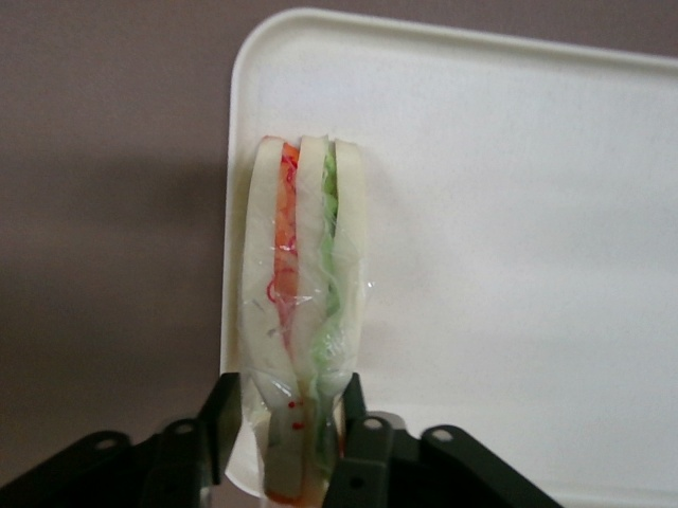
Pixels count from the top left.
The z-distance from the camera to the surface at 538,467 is 26.2cm.
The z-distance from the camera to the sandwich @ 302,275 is 14.2cm.
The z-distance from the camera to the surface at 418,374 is 24.2cm.
